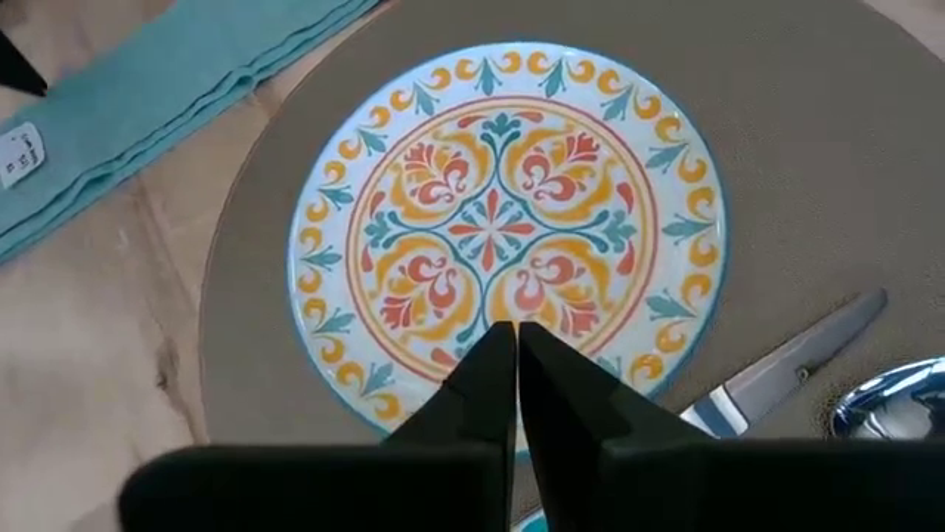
The lateral and vertical move bringing the gripper in line with the spoon is 122 millimetres right and 38 millimetres down.
The lateral and vertical move bringing the gripper in line with the teal napkin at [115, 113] is 270 millimetres left and 39 millimetres up.
The lateral and vertical move bringing the gripper in line with the knife at [753, 392] is 98 millimetres right and 54 millimetres down.
The gap between the jaw tips and the plate at [510, 200] is about 131 millimetres.
The approach-axis offset between the TCP and the spoon is 28 millimetres.
